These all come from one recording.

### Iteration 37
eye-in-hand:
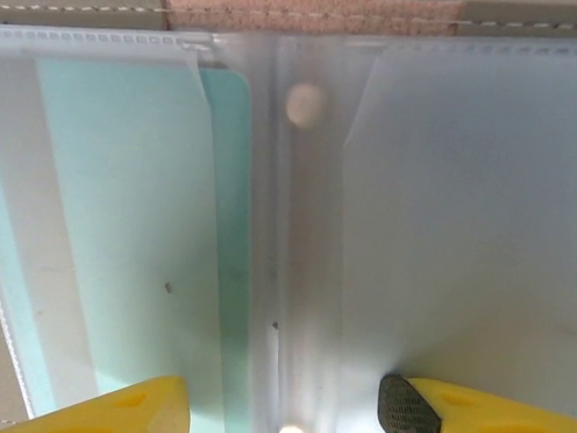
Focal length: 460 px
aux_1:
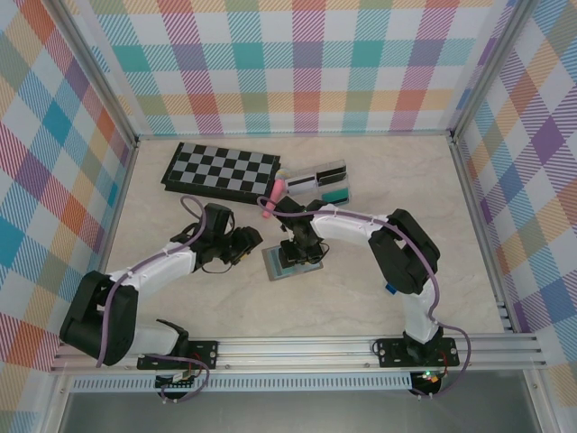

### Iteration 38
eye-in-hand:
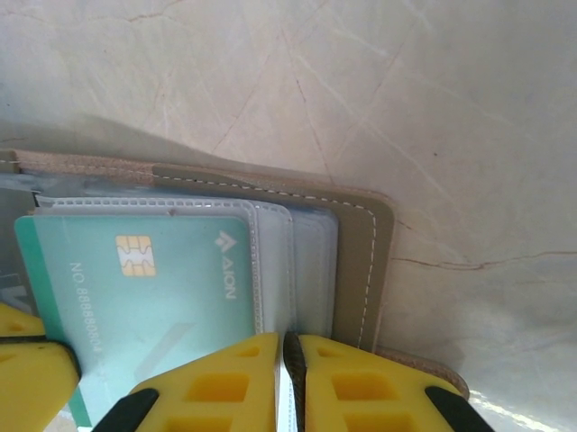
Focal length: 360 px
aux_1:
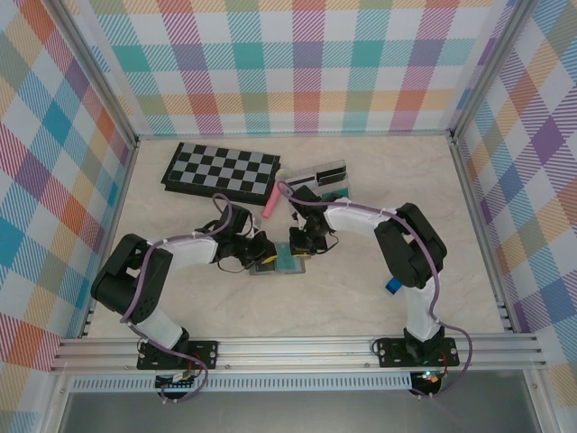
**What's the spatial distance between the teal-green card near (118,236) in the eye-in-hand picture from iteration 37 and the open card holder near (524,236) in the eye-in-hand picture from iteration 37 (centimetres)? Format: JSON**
{"value_cm": 7.3}


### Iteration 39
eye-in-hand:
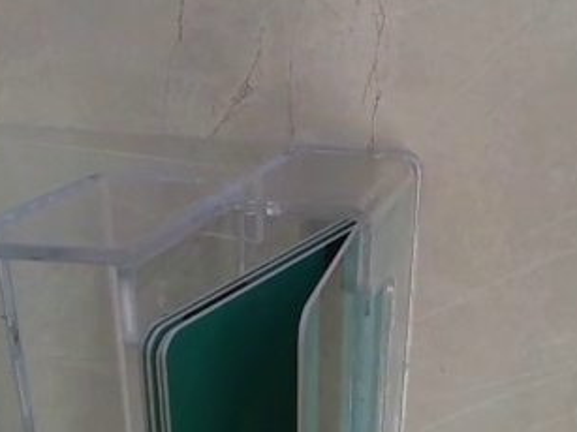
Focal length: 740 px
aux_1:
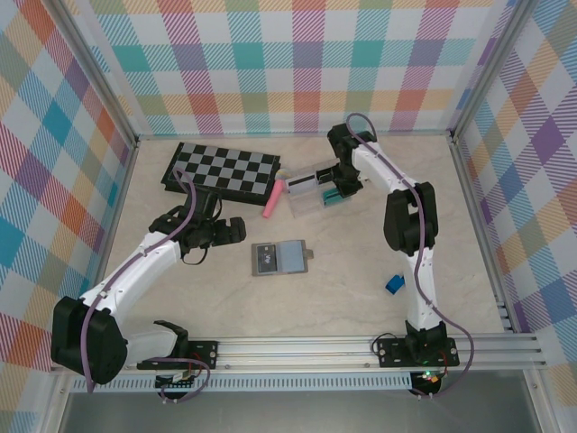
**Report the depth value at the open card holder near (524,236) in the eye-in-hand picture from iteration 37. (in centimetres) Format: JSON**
{"value_cm": 7.4}

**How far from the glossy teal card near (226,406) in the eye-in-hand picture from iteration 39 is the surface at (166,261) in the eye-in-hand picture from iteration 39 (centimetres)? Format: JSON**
{"value_cm": 5.1}

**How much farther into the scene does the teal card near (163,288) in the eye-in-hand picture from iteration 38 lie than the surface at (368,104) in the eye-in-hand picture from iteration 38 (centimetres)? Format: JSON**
{"value_cm": 2.2}

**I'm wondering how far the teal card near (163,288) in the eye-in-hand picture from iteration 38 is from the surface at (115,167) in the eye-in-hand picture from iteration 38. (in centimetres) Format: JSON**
{"value_cm": 3.5}

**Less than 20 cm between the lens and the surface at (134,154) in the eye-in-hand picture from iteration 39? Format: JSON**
{"value": true}

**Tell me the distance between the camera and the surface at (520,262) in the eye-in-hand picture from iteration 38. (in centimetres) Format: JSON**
{"value_cm": 6.7}

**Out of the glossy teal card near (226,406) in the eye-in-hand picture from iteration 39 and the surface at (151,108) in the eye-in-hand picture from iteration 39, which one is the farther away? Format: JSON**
{"value": "surface at (151,108) in the eye-in-hand picture from iteration 39"}

